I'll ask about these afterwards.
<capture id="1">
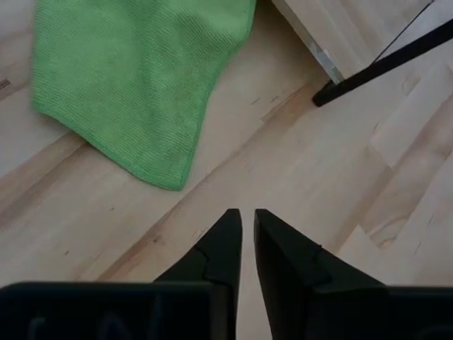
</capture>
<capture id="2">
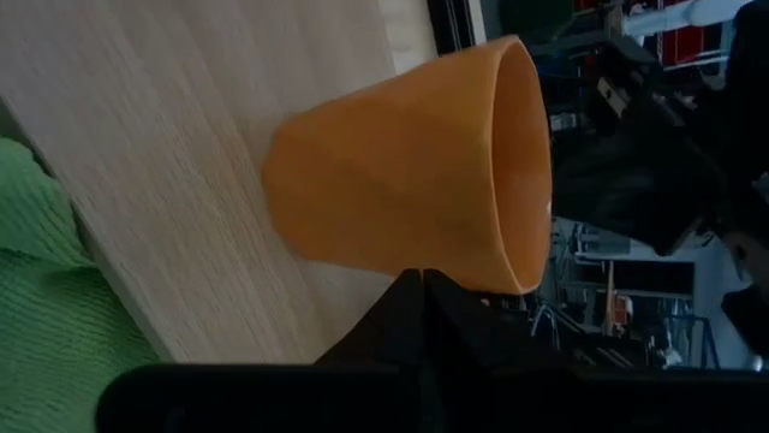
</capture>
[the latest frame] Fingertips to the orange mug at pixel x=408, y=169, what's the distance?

1.5 inches

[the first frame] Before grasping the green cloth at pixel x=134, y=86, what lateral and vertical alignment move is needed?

left by 3.1 inches, up by 1.5 inches

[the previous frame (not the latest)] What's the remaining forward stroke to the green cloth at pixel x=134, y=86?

5.9 inches

